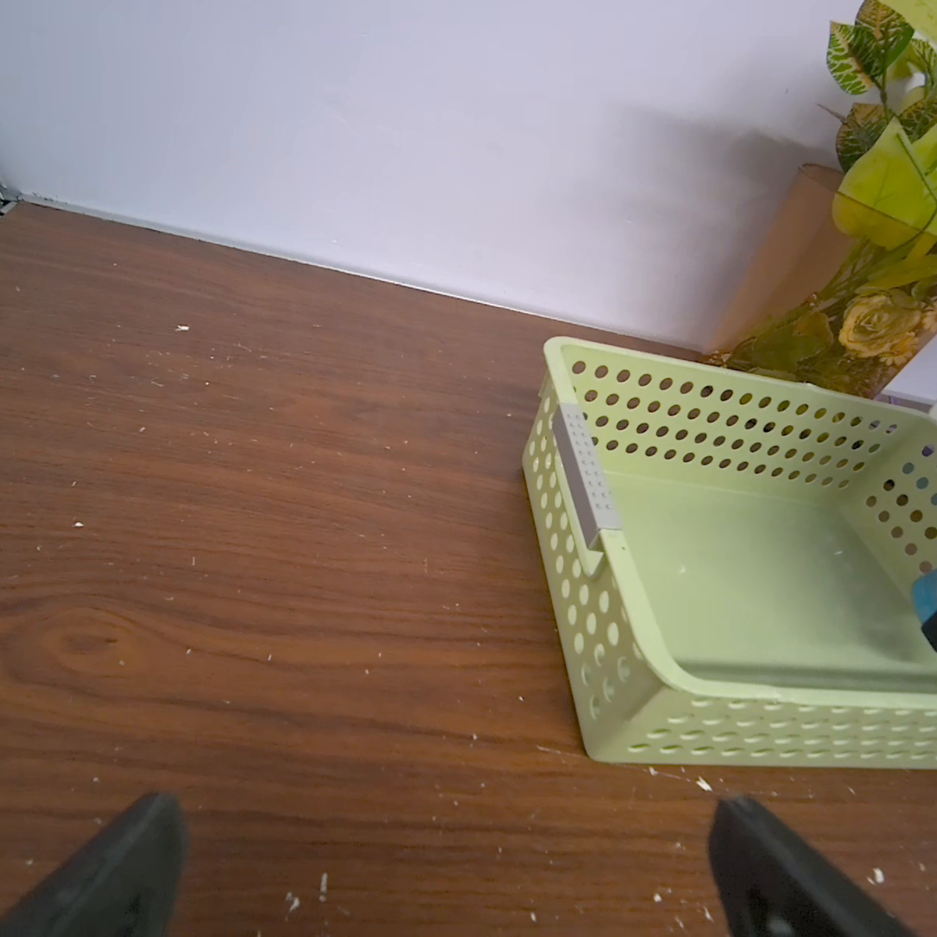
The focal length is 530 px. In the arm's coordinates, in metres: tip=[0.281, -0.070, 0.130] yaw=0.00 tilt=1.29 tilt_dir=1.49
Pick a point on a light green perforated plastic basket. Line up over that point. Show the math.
Light green perforated plastic basket: at (748, 649)
Where the gripper would land: (362, 935)
Offset right in the image ≈ 0.202 m
Offset up in the image ≈ 0.125 m
Image right, in the arm's axes = (cos(yaw), sin(yaw)) = (cos(0.00), sin(0.00)) = (1.000, 0.000)
Image up, in the arm's axes = (-sin(yaw), cos(yaw)) = (0.000, 1.000)
Move = offset right × image right + offset up × image up = 0.202 × (1.000, 0.000) + 0.125 × (0.000, 1.000) = (0.202, 0.125) m
Goal = tip + move = (0.281, -0.070) + (0.202, 0.125) = (0.483, 0.055) m
Length of the move = √(0.202² + 0.125²) = 0.238 m
Already lined up (within 0.02 m)? 0.238 ≥ 0.02, so no
